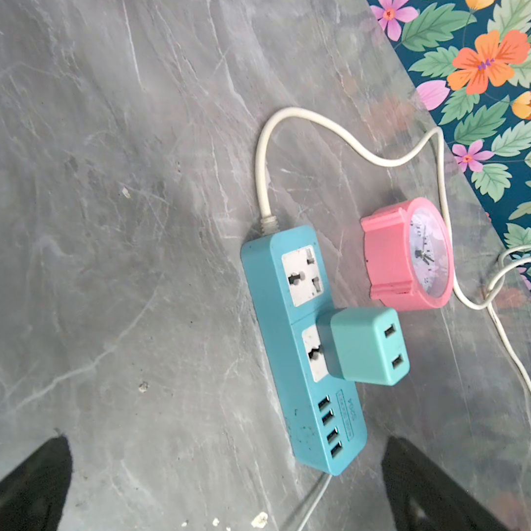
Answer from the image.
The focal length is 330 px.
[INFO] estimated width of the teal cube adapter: 4.3 centimeters.
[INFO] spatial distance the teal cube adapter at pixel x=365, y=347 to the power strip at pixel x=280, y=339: 5.3 centimeters.
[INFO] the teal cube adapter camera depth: 20.5 centimeters.
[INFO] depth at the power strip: 22.4 centimeters.
